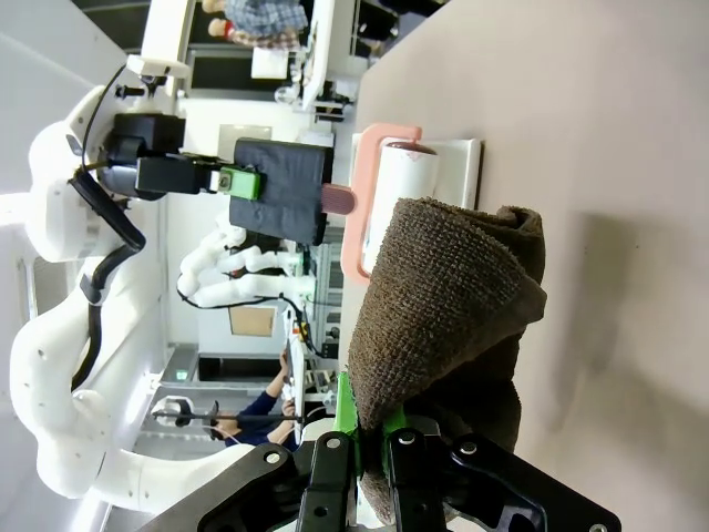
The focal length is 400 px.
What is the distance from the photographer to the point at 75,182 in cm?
32.4

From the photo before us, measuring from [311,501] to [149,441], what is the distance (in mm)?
4836

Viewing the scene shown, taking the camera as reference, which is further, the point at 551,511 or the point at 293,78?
the point at 293,78

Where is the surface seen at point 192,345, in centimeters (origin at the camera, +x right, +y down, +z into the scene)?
(-247.5, 108.9, 577.6)

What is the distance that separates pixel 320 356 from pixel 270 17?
2.942m

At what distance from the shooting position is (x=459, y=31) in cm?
33.9

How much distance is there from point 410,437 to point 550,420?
0.511ft

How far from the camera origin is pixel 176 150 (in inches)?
14.62

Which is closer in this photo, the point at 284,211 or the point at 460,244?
the point at 460,244

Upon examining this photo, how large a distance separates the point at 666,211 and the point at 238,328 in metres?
3.163

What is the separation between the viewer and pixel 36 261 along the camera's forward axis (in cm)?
217.7

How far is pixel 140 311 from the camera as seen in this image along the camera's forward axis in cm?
454.4

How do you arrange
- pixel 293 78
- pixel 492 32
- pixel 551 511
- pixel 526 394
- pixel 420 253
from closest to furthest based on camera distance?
pixel 551 511 < pixel 420 253 < pixel 526 394 < pixel 492 32 < pixel 293 78

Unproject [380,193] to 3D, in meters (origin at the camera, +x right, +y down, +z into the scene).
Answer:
(0.020, -0.063, 0.315)

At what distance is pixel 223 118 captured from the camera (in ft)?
17.639

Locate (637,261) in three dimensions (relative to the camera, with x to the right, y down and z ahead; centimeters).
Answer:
(13.7, -0.6, 16.3)

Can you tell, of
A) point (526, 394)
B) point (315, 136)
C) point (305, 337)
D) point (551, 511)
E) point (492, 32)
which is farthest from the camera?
point (315, 136)

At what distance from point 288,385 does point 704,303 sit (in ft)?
8.806

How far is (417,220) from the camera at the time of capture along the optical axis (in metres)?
0.129

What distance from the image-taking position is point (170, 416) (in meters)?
2.046

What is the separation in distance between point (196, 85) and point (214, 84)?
272 mm

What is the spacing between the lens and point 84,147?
1.057 ft

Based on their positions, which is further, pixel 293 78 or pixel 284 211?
pixel 293 78
